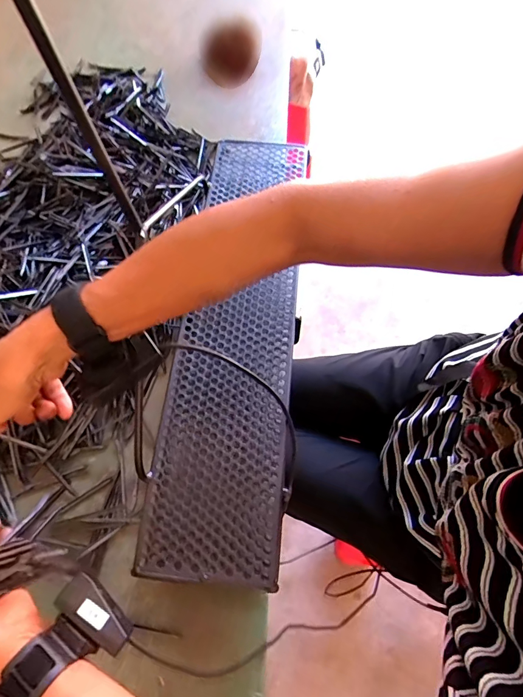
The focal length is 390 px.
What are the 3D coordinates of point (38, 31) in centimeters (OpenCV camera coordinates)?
(-12.1, -17.2, 21.3)

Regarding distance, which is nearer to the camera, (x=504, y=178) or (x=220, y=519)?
(x=504, y=178)

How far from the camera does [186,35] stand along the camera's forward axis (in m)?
0.77

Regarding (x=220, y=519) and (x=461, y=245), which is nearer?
(x=461, y=245)

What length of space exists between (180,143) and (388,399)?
0.54m

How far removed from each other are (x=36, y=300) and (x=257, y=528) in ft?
1.23

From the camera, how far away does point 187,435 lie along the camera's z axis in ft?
1.42

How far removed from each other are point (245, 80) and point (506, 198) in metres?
0.71

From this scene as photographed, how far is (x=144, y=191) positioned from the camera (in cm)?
59.1

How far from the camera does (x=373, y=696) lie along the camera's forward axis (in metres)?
0.87

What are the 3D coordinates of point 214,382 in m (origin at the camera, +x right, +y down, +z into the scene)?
(-0.055, 0.040, 0.460)

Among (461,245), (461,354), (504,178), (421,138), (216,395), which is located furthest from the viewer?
(461,354)

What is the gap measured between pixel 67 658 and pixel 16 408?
0.20m

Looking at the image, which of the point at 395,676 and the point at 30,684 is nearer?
the point at 30,684

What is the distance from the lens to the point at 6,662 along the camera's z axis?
11.76 inches

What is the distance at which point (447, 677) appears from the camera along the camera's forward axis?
0.810 ft

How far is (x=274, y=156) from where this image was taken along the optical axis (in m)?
0.59

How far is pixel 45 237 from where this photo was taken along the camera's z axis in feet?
1.76

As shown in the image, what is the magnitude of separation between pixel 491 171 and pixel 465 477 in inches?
8.47

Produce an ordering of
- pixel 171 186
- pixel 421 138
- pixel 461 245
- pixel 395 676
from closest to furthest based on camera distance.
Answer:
1. pixel 461 245
2. pixel 421 138
3. pixel 171 186
4. pixel 395 676

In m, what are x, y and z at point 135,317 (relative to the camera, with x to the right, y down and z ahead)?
(-0.097, -0.024, 0.303)

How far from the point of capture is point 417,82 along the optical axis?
22.0cm

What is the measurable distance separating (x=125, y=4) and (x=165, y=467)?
0.94 meters
